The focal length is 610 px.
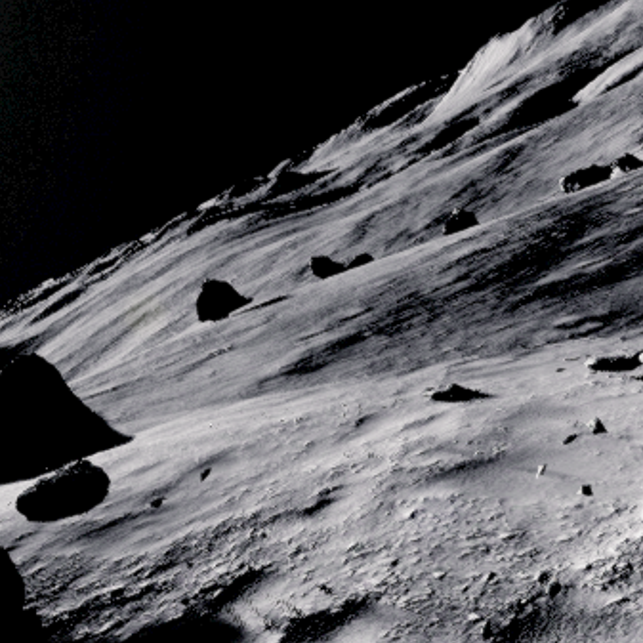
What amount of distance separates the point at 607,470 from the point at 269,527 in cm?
287

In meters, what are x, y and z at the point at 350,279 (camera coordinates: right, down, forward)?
(1.11, -1.58, 26.16)

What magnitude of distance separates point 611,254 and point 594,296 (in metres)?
3.48

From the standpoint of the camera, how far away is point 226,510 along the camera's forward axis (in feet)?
20.6

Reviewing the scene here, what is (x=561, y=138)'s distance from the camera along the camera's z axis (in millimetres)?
75982

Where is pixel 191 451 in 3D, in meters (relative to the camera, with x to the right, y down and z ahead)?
(-1.99, 2.00, 8.98)

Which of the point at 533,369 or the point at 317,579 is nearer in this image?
the point at 317,579

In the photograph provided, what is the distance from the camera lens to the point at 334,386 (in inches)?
489

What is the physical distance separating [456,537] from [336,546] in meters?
0.92

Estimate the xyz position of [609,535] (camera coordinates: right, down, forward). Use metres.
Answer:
(1.81, 1.37, 3.88)

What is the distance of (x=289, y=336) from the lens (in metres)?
19.6

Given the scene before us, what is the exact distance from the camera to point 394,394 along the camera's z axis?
31.4 ft

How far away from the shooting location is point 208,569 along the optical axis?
4.82m

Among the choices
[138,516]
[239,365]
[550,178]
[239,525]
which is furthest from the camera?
[550,178]

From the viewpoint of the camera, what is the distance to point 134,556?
5.66 meters

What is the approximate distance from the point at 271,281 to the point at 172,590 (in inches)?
2767

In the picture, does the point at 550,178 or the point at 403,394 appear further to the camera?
the point at 550,178

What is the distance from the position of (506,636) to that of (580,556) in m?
0.96

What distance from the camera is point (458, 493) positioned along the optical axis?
5.03 metres

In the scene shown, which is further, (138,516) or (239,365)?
(239,365)

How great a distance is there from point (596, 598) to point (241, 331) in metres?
20.6

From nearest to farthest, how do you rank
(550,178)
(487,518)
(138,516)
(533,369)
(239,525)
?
(487,518) < (239,525) < (138,516) < (533,369) < (550,178)

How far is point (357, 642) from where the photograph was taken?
323cm
